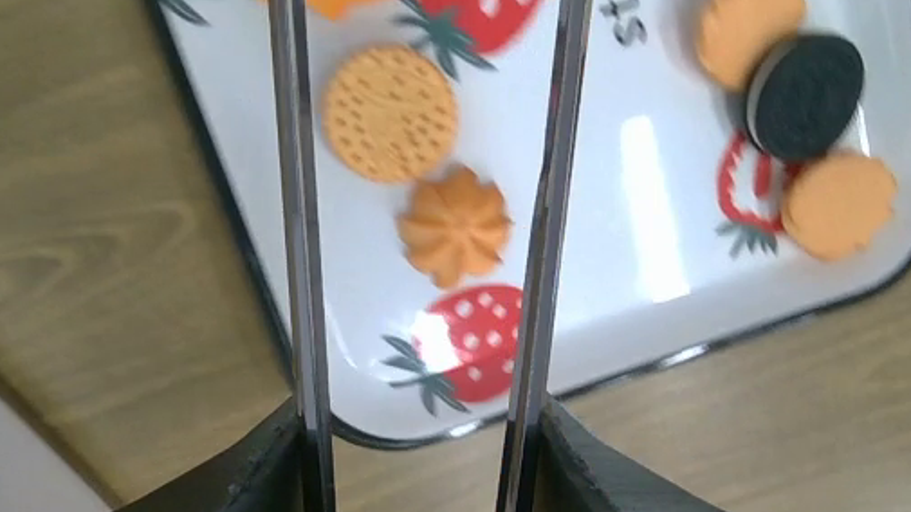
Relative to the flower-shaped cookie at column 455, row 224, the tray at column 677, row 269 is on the right in the image.
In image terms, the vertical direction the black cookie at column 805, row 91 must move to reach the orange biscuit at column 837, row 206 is down.
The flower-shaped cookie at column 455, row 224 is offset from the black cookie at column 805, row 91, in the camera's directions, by 5 in left, 2 in down and 0 in forward.
